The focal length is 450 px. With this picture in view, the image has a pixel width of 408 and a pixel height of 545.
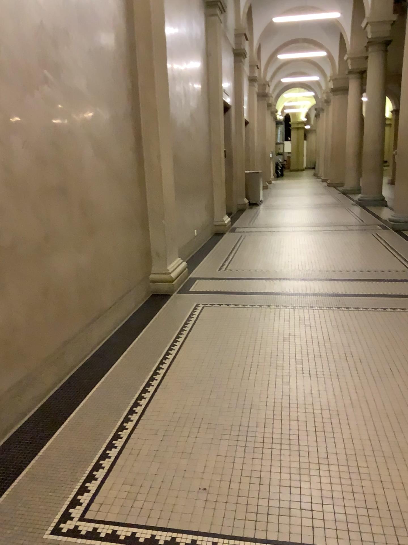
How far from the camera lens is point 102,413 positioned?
2625 mm

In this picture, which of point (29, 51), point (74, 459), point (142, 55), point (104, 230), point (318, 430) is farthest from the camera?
point (142, 55)

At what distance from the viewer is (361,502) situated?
188 cm

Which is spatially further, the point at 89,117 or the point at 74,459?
the point at 89,117

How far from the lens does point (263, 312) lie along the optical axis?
13.9 ft

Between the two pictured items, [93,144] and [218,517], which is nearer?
[218,517]

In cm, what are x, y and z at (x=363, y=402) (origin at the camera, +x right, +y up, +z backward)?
(94, -79, -263)

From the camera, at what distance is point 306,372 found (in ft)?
9.92

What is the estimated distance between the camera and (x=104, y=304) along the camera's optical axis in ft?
12.3

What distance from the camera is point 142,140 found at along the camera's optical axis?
4660 millimetres

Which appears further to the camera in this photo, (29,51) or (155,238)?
(155,238)

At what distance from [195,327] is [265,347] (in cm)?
73

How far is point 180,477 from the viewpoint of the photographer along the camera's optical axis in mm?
2074

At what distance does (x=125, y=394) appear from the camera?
285 centimetres

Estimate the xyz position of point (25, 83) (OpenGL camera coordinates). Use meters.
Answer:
(-1.01, 1.05, -2.58)

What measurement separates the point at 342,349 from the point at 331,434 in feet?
3.68

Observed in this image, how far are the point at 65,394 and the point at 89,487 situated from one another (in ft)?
3.08

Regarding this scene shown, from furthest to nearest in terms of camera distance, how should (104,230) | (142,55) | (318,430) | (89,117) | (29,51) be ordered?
(142,55)
(104,230)
(89,117)
(29,51)
(318,430)

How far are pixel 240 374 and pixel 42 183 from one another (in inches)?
69.8

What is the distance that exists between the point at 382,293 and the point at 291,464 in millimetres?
2895

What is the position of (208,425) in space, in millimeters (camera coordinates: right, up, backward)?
(28, -869, -2467)

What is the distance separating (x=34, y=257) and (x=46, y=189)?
454 mm

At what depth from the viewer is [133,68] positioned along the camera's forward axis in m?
4.45
